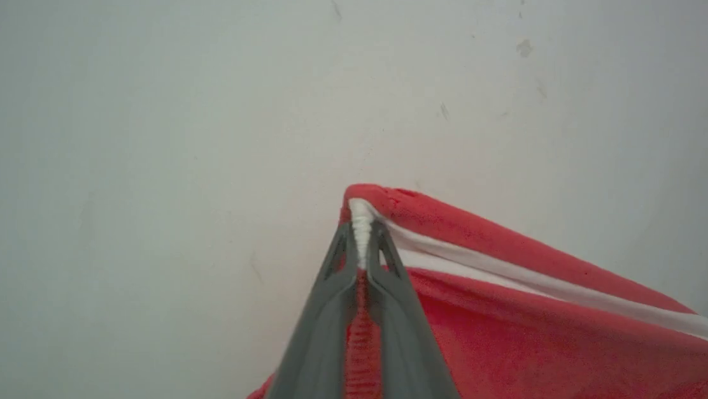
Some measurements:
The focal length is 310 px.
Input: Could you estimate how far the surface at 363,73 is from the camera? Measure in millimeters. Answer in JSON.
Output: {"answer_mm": 252}
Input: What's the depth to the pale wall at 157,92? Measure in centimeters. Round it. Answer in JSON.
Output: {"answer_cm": 23}
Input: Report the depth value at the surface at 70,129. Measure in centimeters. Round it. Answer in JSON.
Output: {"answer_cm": 23}
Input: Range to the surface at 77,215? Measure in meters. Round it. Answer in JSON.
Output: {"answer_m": 0.25}
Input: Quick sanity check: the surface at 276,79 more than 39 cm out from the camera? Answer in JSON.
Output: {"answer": false}
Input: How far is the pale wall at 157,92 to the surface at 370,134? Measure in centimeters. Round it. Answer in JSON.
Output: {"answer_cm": 16}
